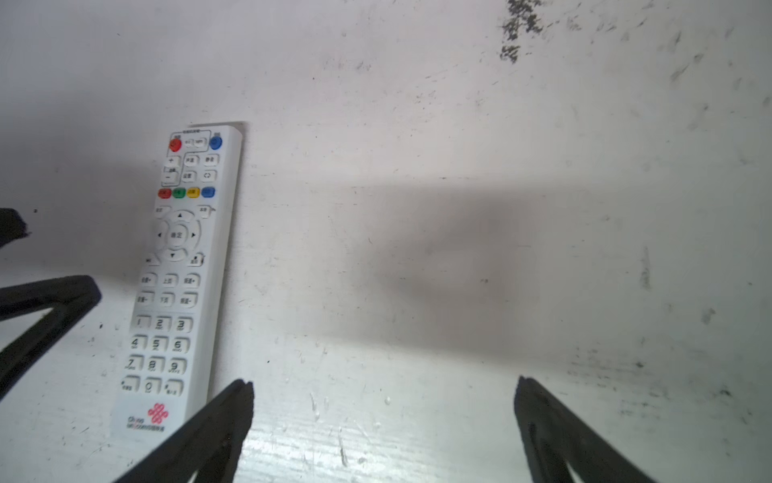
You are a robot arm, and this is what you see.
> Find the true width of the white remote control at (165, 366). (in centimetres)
around 5.1 centimetres
